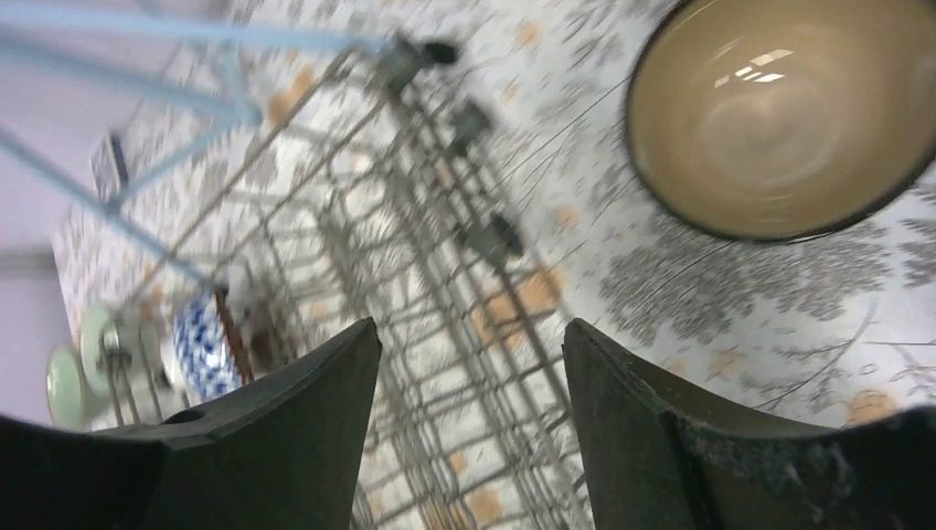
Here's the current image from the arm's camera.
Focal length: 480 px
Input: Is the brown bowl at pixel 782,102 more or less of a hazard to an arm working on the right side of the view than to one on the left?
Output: More.
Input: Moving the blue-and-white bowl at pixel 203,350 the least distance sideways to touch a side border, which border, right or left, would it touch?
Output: Left.
